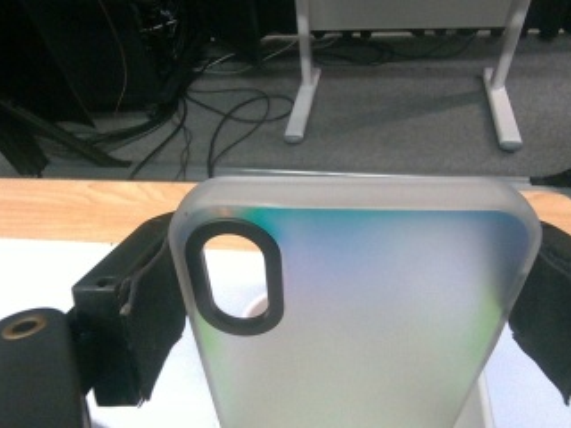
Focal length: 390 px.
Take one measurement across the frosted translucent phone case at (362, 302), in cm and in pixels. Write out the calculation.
Actual size ≈ 6.4 cm
Opposite edges: (186, 302), (513, 302)
Size in pixels = 513 − 186 = 327 px
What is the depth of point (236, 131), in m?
1.517
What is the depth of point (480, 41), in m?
1.799
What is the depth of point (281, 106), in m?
1.597
